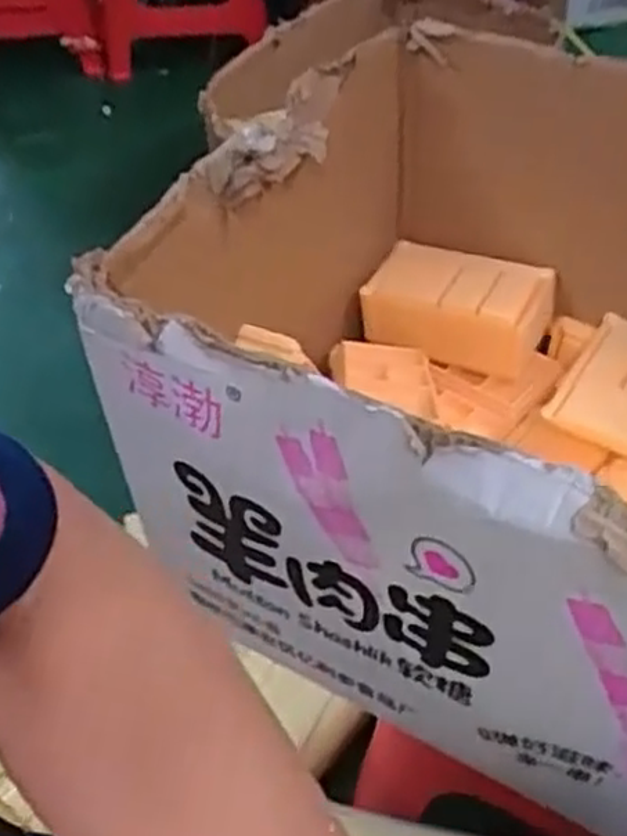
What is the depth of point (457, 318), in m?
0.745
